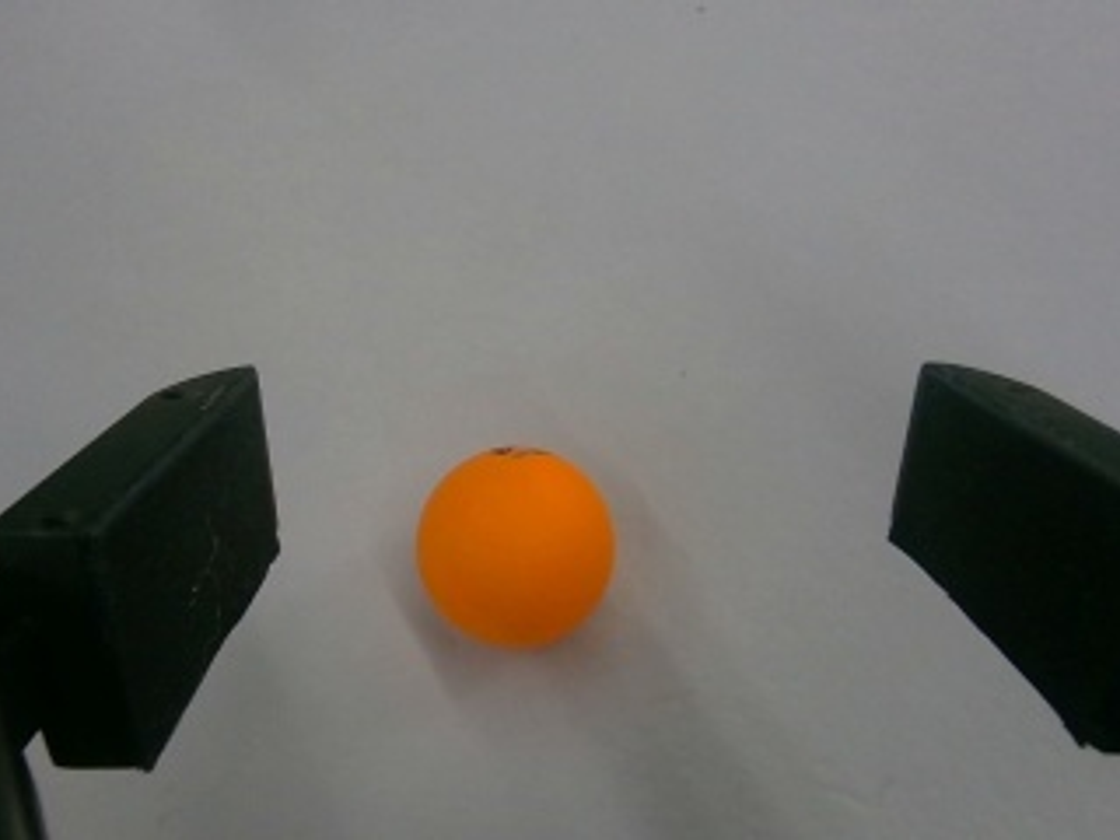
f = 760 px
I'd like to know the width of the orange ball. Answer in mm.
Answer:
Around 38 mm
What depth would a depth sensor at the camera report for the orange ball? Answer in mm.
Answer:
Around 144 mm
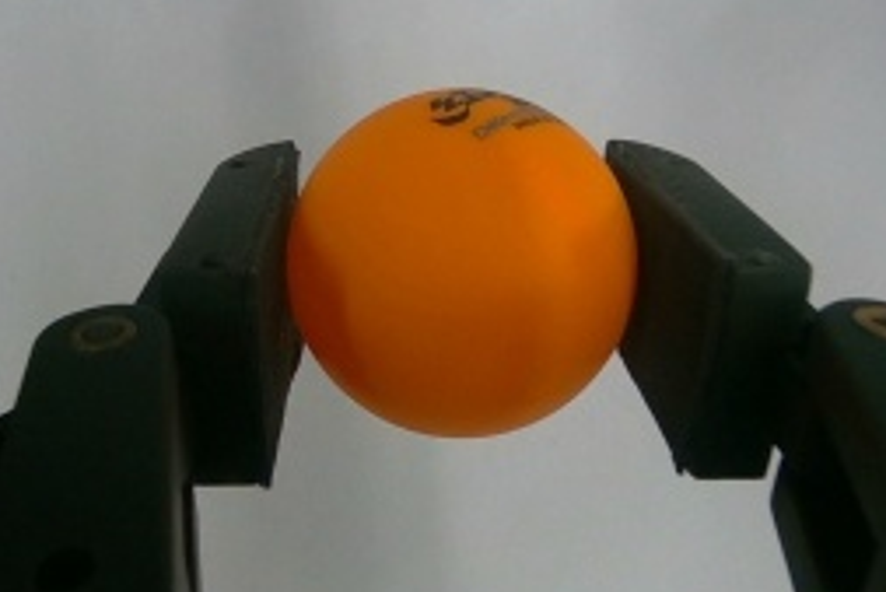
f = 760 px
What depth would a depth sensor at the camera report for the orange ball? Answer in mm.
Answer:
Around 85 mm
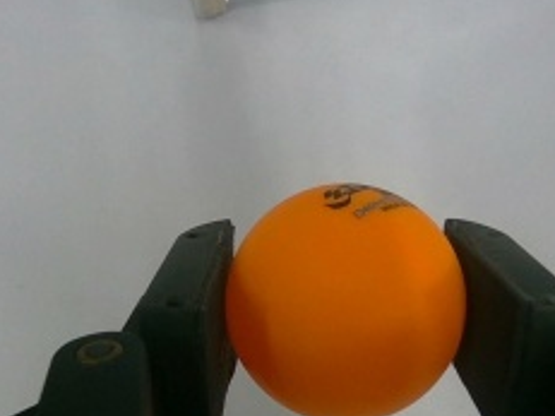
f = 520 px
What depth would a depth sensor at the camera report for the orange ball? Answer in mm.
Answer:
Around 85 mm
